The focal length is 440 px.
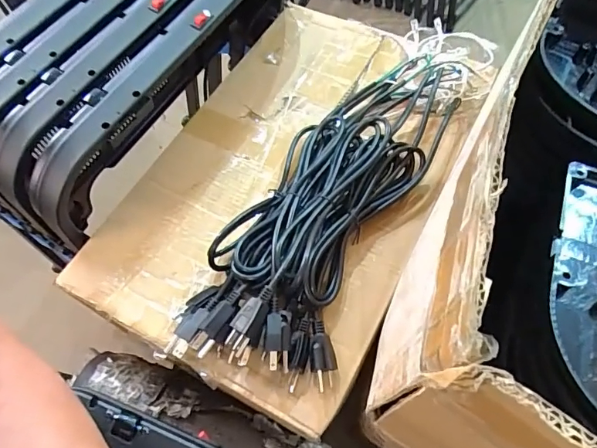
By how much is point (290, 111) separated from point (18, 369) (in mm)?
439

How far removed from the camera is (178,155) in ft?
1.888

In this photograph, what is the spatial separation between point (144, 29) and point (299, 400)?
46.5 cm

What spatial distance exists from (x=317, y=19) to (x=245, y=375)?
0.542m

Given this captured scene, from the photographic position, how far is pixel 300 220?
47.2 cm

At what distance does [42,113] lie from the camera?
19.07 inches

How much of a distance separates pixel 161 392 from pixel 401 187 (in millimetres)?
364

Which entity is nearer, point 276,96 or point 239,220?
point 239,220

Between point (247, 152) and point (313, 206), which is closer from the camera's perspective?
point (313, 206)

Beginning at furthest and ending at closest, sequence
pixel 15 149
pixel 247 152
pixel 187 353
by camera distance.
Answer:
pixel 247 152, pixel 15 149, pixel 187 353

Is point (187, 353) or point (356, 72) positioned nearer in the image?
point (187, 353)

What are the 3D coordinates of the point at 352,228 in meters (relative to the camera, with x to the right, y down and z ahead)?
(0.060, 0.005, 0.495)

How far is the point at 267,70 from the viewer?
2.154ft

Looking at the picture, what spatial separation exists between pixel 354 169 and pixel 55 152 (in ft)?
1.075

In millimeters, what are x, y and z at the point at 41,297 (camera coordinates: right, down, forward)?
(-524, 150, 904)

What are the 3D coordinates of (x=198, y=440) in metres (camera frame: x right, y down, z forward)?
(-0.101, 0.220, 0.451)

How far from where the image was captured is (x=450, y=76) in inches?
22.86

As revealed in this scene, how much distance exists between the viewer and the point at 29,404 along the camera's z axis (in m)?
0.330

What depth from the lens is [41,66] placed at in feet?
1.686

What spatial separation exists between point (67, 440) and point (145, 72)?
37.6 cm

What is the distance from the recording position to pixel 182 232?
0.534 metres

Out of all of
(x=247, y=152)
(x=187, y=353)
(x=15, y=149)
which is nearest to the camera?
(x=187, y=353)

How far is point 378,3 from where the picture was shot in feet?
6.657
